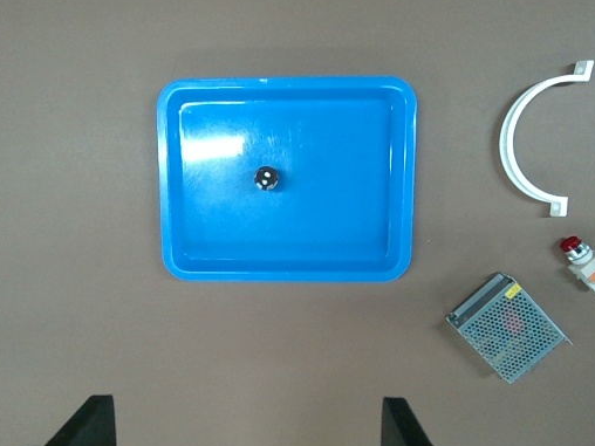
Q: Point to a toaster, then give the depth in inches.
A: Not found
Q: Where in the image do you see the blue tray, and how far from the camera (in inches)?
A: (170, 199), 24 inches
